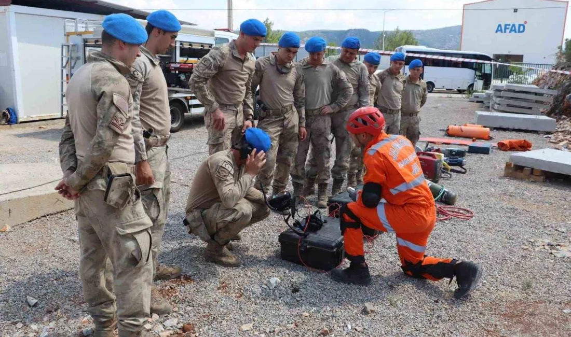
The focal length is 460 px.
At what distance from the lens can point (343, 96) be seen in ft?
18.6

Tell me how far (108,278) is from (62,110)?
33.2ft

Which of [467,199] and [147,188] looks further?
[467,199]

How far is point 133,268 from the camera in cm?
243

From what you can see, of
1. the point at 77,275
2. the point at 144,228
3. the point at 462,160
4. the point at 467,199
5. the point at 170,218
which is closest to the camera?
the point at 144,228

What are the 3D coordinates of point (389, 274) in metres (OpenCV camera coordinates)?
(0.89, 0.91, 3.92)

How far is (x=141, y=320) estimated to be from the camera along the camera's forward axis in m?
2.51

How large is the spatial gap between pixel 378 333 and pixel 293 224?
1503 millimetres

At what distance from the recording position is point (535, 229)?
511 centimetres

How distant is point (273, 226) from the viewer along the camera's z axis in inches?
195

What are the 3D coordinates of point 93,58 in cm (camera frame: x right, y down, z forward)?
(-100, -57, 236)

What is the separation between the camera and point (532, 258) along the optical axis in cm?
430

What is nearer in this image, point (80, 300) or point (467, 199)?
point (80, 300)

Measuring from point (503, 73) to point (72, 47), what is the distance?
24.8m

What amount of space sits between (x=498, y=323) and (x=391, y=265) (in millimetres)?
1064

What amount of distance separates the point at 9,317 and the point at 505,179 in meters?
6.98

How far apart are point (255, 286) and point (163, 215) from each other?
0.93m

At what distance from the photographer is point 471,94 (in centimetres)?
2512

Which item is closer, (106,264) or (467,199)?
(106,264)

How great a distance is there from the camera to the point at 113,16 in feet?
7.77

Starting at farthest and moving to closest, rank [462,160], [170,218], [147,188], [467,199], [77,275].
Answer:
1. [462,160]
2. [467,199]
3. [170,218]
4. [77,275]
5. [147,188]

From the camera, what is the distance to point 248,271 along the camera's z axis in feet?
12.7

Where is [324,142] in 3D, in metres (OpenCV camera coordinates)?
(0.49, -0.32, 5.70)
